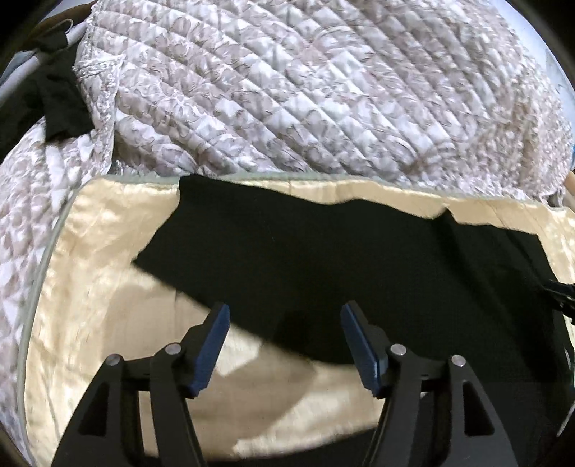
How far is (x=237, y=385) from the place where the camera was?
13.3 cm

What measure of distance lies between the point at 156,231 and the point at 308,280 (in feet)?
0.53

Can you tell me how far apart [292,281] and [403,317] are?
0.10 meters

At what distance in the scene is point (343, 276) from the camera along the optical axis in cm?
17.9

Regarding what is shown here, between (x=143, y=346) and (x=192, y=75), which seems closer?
(x=143, y=346)

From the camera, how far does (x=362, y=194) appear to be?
0.26 m

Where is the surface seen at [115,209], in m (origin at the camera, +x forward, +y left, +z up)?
(0.208, 0.204, 0.044)

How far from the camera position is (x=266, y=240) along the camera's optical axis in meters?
0.20

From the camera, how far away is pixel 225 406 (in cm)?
12.1

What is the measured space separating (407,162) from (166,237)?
34.4cm

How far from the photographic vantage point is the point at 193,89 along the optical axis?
21.5 centimetres

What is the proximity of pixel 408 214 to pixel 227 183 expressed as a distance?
8.07 inches

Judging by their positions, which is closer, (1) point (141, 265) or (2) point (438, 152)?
(1) point (141, 265)

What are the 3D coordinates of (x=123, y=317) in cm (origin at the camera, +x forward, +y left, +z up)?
(14.6, 13.9, -6.2)

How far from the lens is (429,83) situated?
0.21 m

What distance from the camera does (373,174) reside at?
300 mm

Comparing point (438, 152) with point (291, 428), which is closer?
point (291, 428)

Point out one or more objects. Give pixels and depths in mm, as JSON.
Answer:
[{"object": "black pants", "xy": [323, 259], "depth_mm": 185}, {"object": "shiny cream sheet", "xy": [108, 287], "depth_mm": 159}]
